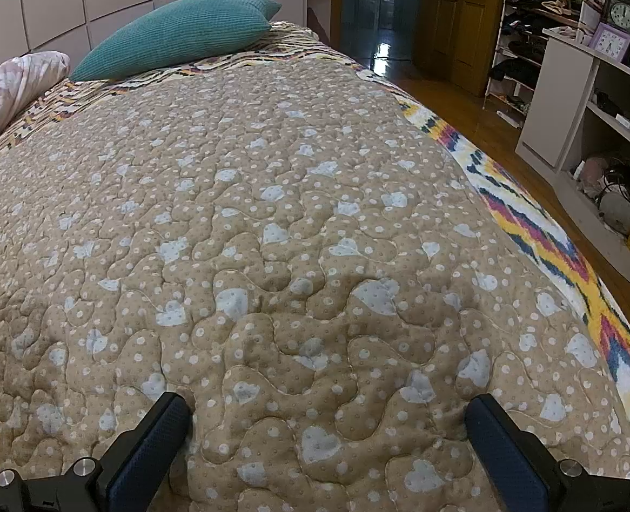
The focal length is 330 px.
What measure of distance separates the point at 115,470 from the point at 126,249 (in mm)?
124

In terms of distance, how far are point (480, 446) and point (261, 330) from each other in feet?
0.286

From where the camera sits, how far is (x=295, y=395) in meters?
0.102

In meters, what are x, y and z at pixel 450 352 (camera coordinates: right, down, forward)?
(0.050, 0.035, 0.112)

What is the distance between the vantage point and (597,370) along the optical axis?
10.3 cm

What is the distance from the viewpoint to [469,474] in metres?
0.081

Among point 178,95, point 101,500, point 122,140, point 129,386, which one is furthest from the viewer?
point 178,95

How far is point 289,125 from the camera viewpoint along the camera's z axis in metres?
0.249

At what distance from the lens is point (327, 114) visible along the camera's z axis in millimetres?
264

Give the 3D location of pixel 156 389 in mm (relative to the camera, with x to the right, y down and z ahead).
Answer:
(-58, 46, 103)

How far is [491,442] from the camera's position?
7.6cm

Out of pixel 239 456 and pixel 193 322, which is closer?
pixel 239 456

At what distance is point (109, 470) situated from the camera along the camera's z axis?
0.057 m

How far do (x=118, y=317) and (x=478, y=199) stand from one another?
205mm

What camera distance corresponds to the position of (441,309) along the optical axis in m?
0.125

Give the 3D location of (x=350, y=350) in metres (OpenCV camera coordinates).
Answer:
(0.013, 0.033, 0.113)

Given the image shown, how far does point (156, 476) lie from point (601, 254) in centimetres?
143.1

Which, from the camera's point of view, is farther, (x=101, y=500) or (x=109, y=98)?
(x=109, y=98)

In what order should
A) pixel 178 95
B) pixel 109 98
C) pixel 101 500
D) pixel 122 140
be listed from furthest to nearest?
pixel 109 98 → pixel 178 95 → pixel 122 140 → pixel 101 500

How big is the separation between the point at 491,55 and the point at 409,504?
246.3 cm

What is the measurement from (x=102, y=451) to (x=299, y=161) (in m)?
0.187

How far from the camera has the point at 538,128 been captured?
118.3cm

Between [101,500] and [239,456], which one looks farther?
[239,456]
